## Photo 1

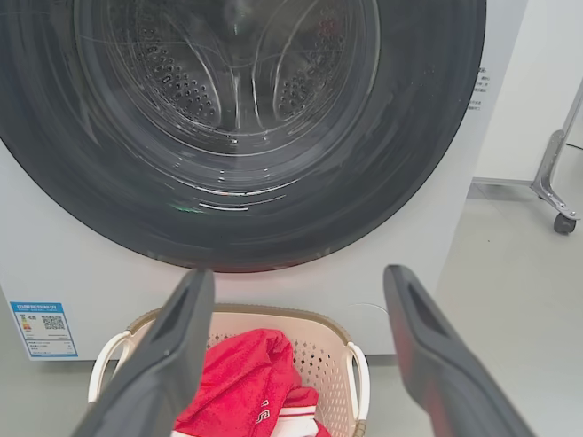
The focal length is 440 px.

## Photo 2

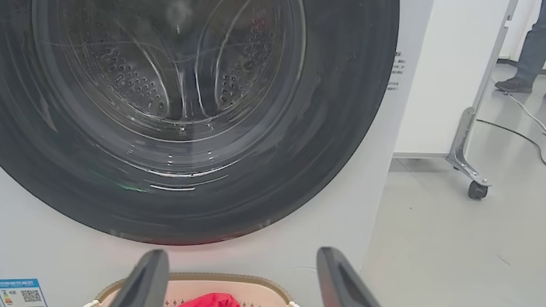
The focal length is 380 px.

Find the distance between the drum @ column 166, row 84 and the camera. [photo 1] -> 44.6 cm.
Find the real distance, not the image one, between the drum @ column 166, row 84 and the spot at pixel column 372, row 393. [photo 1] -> 47.9 cm.
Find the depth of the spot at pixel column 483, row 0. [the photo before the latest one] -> 36.4 cm.
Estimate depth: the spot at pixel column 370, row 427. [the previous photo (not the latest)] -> 55.4 cm.
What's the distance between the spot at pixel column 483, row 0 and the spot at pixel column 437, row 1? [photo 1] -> 3.7 cm.
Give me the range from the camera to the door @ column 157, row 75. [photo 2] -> 45.0 cm.
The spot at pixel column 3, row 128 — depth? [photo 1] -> 39.7 cm.
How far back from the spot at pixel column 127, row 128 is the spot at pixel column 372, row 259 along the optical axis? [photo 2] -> 34.4 cm.
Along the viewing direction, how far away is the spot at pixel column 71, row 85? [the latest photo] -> 41.4 cm.
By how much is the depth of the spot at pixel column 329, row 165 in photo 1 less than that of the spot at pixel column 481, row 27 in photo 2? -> 56.9 cm.
